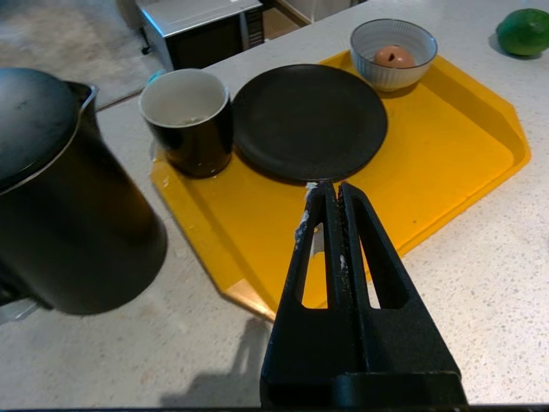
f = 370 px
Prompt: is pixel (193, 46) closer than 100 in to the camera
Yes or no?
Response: Yes

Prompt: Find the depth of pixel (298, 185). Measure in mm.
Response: 443

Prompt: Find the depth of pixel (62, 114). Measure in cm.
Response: 26

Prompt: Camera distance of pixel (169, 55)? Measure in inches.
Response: 67

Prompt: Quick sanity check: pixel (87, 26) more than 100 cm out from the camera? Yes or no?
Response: Yes

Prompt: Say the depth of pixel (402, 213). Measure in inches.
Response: 16

